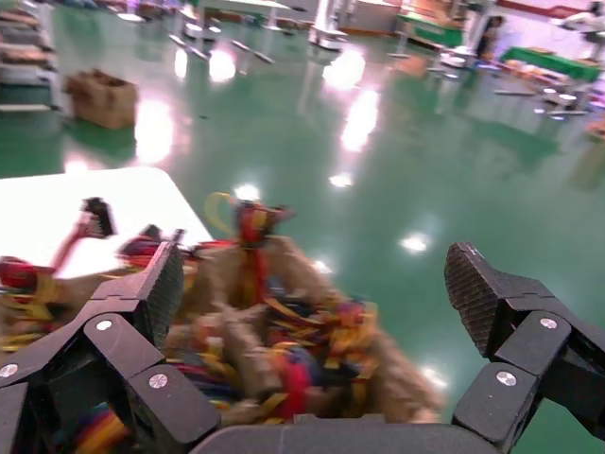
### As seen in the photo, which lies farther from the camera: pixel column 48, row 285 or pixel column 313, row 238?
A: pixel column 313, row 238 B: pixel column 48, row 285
A: pixel column 313, row 238

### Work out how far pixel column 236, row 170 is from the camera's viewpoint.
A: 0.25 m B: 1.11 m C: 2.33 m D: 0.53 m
C: 2.33 m

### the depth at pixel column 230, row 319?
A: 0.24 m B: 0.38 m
B: 0.38 m

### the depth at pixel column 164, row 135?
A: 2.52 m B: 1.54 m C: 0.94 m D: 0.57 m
A: 2.52 m

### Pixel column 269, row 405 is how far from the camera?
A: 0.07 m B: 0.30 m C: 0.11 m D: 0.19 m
B: 0.30 m

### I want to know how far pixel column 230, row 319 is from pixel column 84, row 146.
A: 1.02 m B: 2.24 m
B: 2.24 m

